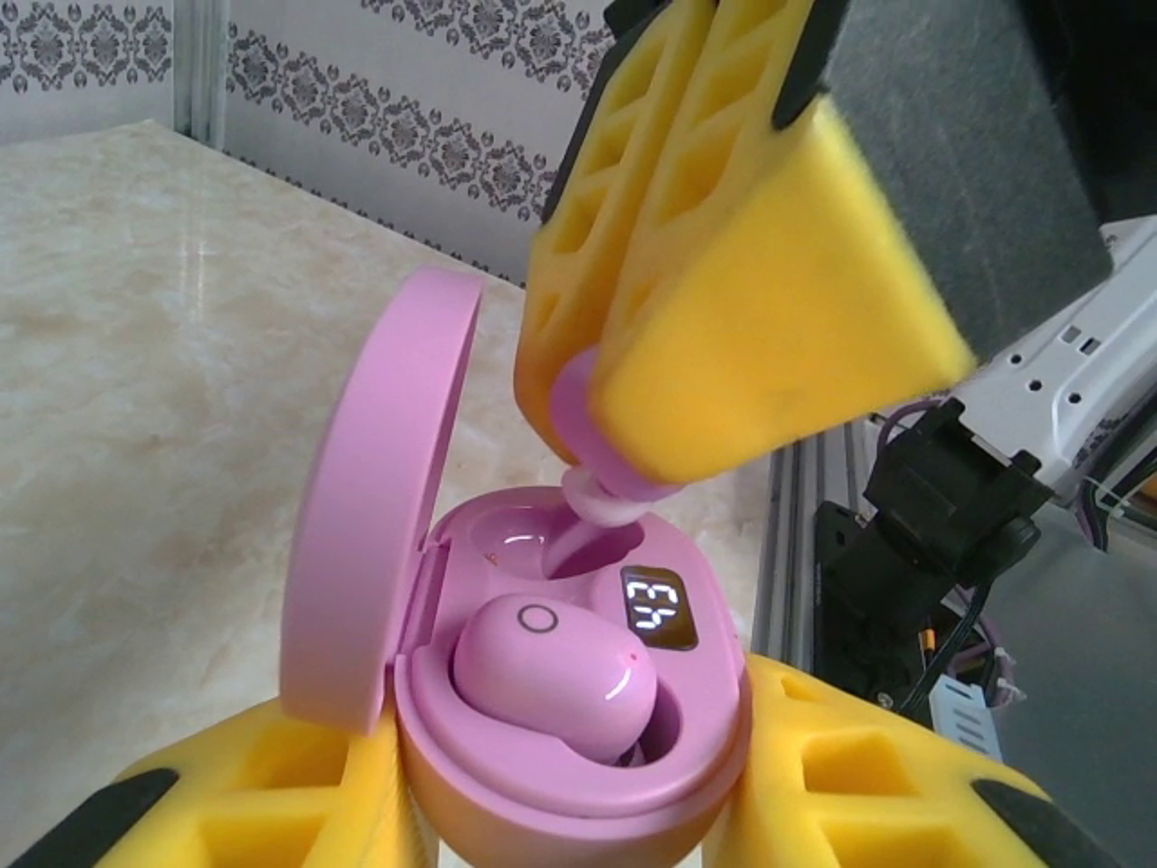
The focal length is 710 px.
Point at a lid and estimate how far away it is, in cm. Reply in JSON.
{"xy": [371, 525], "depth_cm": 5.7}
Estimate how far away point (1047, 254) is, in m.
0.080
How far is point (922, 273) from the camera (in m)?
0.070
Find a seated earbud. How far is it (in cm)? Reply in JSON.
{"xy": [543, 673], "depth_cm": 6.9}
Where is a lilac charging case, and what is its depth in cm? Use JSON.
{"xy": [543, 769], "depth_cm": 6.4}
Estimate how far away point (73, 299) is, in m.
0.470
